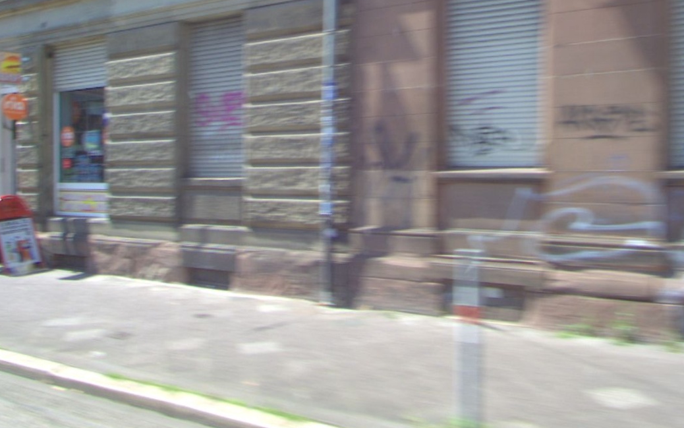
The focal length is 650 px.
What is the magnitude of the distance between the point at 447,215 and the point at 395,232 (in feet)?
1.91

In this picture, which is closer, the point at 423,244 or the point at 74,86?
the point at 423,244

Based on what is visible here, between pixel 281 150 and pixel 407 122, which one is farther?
pixel 281 150

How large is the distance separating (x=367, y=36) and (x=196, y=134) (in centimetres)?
290

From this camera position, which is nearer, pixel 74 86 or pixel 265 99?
pixel 265 99

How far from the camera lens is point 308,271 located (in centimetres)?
734

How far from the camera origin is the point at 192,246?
8.26 meters

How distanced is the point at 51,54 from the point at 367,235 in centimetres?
619

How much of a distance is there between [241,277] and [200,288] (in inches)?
26.4

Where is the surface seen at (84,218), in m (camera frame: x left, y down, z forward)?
(3.82, 0.06, 9.66)

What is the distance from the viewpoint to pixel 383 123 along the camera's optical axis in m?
6.85

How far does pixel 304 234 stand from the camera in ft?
24.3

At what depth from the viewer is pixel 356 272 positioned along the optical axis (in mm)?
6955

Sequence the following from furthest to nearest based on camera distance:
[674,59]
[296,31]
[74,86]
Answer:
[74,86] → [296,31] → [674,59]

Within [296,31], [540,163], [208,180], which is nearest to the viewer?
[540,163]

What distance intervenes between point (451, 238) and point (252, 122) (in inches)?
110

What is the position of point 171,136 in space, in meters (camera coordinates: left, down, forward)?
(2.25, -0.99, 8.51)

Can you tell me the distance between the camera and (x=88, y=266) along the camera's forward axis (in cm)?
940

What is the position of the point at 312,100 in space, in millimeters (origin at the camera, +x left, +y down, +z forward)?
(329, -1237, 7263)

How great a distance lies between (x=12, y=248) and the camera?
9.59 m

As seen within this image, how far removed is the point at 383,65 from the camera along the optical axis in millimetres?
6765

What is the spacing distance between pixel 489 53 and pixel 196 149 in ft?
13.4

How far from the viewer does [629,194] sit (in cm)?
561
